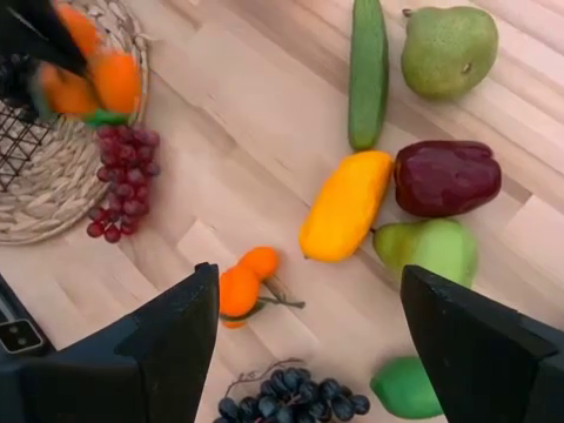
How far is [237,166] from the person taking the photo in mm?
420

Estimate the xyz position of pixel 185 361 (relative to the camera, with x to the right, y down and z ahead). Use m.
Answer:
(-0.020, 0.030, 0.076)

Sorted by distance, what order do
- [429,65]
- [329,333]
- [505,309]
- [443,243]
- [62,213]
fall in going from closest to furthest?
[505,309] < [443,243] < [429,65] < [329,333] < [62,213]

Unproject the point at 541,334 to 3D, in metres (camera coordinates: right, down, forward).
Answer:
(0.045, 0.021, 0.066)

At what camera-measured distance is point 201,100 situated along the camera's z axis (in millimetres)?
443

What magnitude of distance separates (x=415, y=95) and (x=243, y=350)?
0.311 m

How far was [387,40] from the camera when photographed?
0.392 m

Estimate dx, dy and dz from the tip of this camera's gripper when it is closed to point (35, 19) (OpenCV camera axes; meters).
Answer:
(-0.159, -0.136, 0.119)

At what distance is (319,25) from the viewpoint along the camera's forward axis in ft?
1.360

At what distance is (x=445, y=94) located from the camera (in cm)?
33.4

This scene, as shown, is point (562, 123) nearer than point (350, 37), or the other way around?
point (562, 123)

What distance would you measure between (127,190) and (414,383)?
33.1cm

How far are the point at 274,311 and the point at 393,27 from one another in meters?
0.317

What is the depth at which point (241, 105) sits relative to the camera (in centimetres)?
42.8

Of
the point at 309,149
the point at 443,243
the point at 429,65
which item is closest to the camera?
the point at 443,243

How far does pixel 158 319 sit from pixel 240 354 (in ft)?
1.139

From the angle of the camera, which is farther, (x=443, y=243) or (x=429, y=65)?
(x=429, y=65)

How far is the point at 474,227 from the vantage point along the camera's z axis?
348 millimetres

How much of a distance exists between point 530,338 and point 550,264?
0.326m

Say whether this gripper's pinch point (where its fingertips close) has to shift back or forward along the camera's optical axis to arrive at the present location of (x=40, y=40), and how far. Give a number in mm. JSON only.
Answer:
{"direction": "forward", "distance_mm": 123}

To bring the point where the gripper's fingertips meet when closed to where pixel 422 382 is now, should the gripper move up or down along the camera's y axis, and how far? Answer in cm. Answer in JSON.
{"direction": "down", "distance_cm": 11.9}

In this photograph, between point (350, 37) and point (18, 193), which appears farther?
point (18, 193)

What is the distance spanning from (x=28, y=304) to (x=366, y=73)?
0.486 m

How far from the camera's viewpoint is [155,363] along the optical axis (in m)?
0.062

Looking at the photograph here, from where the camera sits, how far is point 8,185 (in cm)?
48.9

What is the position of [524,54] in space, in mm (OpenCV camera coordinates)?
(226, -146, 355)

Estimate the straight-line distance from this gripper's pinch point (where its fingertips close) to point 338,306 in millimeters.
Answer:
276
